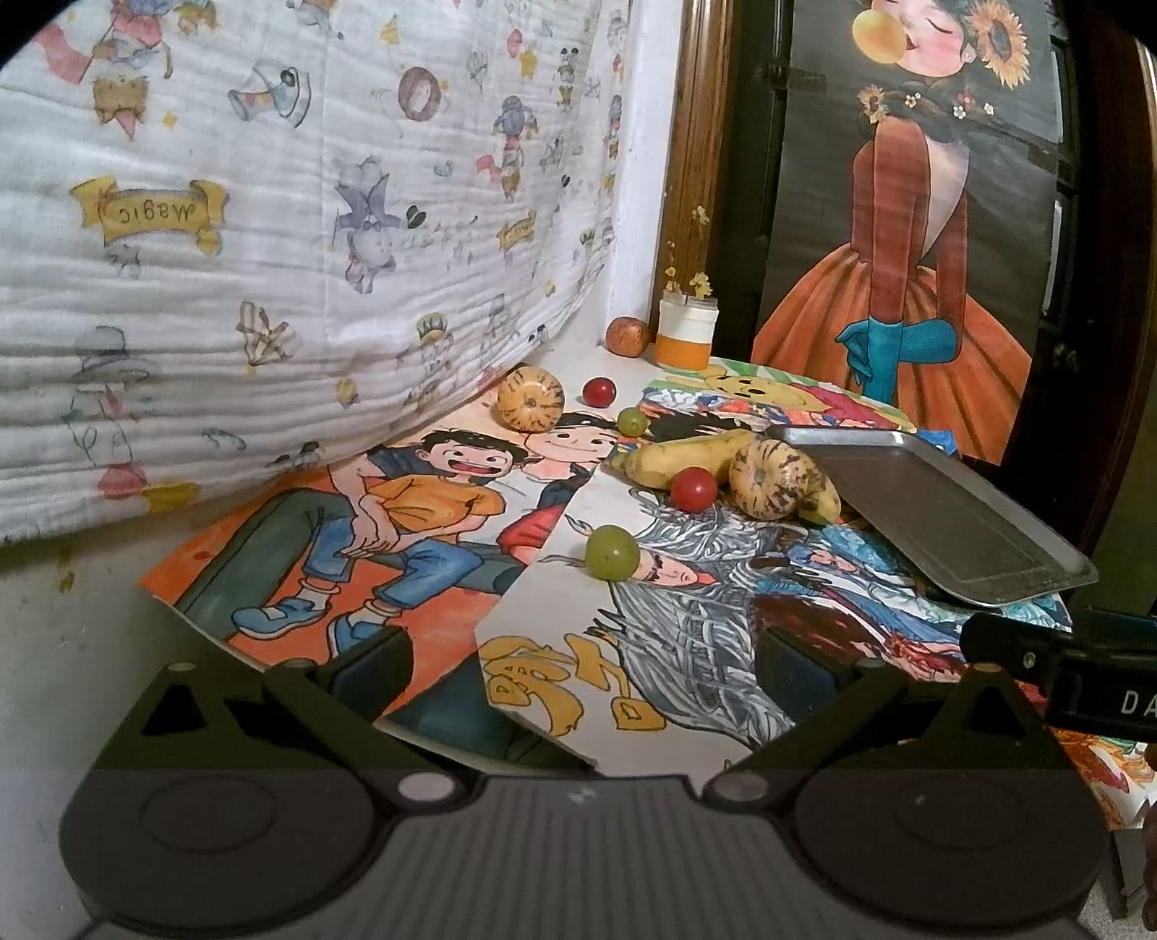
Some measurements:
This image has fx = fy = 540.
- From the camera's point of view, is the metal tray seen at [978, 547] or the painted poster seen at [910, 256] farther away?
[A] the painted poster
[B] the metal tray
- A
